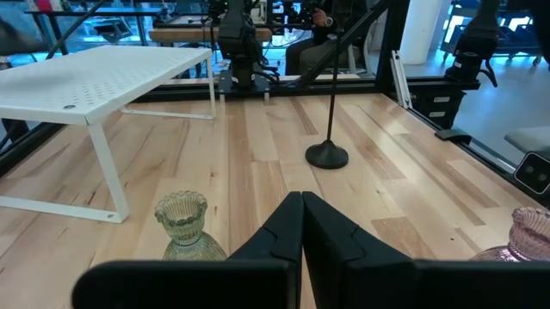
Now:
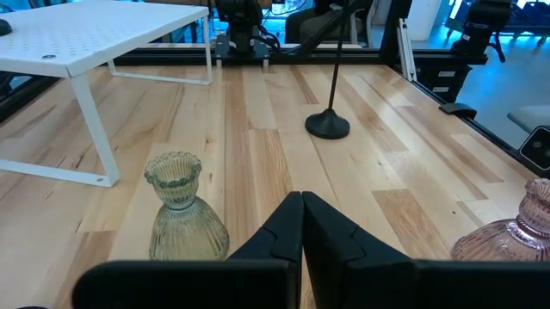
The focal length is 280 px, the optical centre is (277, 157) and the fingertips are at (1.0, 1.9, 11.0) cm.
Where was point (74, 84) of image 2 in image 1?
[90, 130]
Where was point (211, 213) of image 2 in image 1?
[216, 248]
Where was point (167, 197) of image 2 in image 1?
[175, 234]
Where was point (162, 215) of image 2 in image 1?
[170, 250]
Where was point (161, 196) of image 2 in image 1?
[170, 233]
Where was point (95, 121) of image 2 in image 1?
[109, 162]
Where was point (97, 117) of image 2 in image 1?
[111, 158]
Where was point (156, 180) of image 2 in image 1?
[165, 219]
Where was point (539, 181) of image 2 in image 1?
[525, 209]
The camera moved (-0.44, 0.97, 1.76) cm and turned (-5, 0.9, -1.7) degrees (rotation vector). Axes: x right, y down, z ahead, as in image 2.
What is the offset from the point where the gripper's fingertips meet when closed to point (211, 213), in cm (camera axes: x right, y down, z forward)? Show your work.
Same point in image 1: (216, 248)
Lens distortion: small
Without the rotation = (216, 248) rotated by (5, -0.9, 1.7) degrees = (211, 220)
Disparity in y = 220 - 213 = 7 px, too small to triangulate
Estimated depth ≈ 23.7 cm
Right of the camera = (x - centre x) × depth / focal length = (211 - 277) × 23.7 / 280 = -5.6 cm
Down from the camera = (y - centre y) × depth / focal length = (213 - 157) × 23.7 / 280 = 4.7 cm
From the fingertips = (right, down, depth) - fingertips = (-5.6, 4.7, 23.7) - (1.0, 1.9, 11.0) = (-6.6, 2.8, 12.7) cm
Between the fingers? no
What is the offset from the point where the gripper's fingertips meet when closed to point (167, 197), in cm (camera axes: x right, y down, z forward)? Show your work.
Same point in image 1: (175, 234)
Lens distortion: small
Without the rotation = (175, 234) rotated by (5, -0.9, 1.7) degrees = (170, 206)
Disparity in y = 206 - 197 = 9 px, too small to triangulate
Estimated depth ≈ 19.8 cm
Right of the camera = (x - centre x) × depth / focal length = (167 - 277) × 19.8 / 280 = -7.8 cm
Down from the camera = (y - centre y) × depth / focal length = (197 - 157) × 19.8 / 280 = 2.8 cm
From the fingertips = (right, down, depth) - fingertips = (-7.8, 2.8, 19.8) - (1.0, 1.9, 11.0) = (-8.8, 0.9, 8.8) cm
Between the fingers? no
